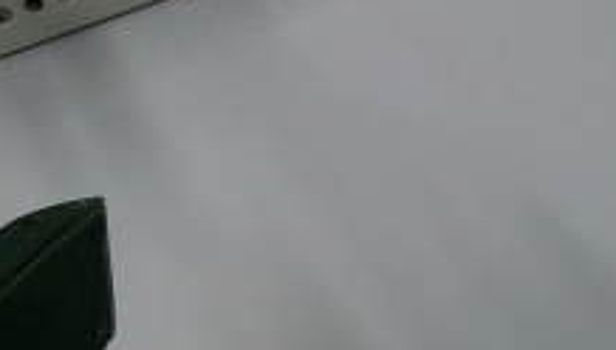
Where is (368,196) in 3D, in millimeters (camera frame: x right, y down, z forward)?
(24, 8, 236)

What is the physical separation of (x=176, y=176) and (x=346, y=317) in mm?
94

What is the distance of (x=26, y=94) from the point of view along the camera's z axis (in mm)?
296

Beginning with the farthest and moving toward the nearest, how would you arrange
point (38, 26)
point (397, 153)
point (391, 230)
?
1. point (38, 26)
2. point (397, 153)
3. point (391, 230)

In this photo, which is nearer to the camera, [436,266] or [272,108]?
[436,266]

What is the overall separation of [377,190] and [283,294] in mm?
56

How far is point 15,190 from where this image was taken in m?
0.257

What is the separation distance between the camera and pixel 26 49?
31.8 cm

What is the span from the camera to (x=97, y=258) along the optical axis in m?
0.083

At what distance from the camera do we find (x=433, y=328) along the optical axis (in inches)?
7.81

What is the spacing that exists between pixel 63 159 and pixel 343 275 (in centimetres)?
13.3

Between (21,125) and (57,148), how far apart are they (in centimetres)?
2.6

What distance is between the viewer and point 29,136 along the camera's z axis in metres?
0.277

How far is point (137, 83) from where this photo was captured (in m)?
0.294

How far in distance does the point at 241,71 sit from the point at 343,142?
68mm

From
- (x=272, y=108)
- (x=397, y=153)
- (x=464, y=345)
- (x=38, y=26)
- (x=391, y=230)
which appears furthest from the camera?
(x=38, y=26)

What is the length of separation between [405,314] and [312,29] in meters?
0.162

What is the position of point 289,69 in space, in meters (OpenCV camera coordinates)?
(-0.008, -0.050, 0.289)

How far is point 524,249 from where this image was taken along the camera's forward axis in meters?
0.214

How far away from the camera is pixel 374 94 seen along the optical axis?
0.272 meters

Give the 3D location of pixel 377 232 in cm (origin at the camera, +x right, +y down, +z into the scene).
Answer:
(2.6, 2.1, 22.5)

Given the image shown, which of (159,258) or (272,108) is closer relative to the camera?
(159,258)

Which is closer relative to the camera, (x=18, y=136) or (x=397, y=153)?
(x=397, y=153)
